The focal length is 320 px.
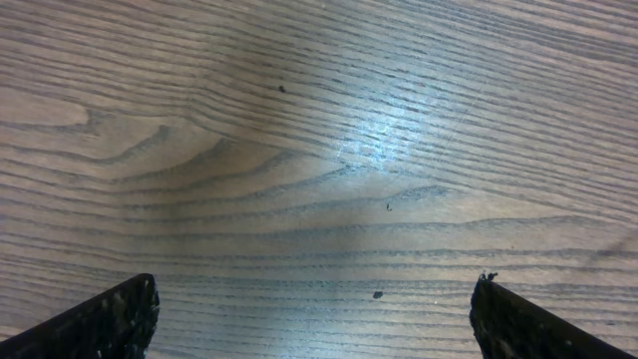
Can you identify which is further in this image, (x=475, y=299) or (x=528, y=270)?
(x=528, y=270)

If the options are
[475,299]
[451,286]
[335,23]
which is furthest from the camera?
[451,286]

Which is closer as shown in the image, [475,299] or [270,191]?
[475,299]

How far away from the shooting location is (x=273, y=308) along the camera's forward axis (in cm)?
17.8

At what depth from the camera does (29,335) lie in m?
0.059

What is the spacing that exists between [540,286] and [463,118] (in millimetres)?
108

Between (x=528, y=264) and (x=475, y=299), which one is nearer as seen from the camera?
(x=475, y=299)

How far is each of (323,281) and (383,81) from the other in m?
0.111

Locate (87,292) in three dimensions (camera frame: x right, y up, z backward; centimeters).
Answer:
(-12.5, -6.0, -17.2)

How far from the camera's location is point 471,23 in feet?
0.537

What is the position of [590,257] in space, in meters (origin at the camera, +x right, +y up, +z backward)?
(0.155, -0.044, -0.183)

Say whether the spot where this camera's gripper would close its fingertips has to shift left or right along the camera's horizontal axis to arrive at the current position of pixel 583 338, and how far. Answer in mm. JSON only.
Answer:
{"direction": "right", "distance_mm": 52}

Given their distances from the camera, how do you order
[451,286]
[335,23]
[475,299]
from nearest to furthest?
[475,299] → [335,23] → [451,286]

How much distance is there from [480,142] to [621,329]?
5.65 inches

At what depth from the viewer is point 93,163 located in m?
0.164

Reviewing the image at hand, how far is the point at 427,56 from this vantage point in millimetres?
165

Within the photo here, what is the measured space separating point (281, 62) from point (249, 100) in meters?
0.025

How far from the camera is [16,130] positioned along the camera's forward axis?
16.0 cm

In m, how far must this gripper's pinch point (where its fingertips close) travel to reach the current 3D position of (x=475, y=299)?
0.047

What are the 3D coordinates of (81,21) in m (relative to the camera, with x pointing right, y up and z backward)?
(-0.116, 0.077, -0.155)

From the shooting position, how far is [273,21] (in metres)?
0.159

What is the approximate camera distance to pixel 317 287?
0.178 metres

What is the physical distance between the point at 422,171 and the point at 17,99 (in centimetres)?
20.7

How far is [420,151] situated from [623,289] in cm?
14.8

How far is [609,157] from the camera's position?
176 millimetres

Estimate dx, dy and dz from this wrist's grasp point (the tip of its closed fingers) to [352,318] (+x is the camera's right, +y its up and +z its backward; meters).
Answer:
(0.019, -0.044, -0.086)

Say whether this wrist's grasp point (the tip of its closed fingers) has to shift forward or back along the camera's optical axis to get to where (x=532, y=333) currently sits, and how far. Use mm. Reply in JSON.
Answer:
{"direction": "back", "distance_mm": 25}
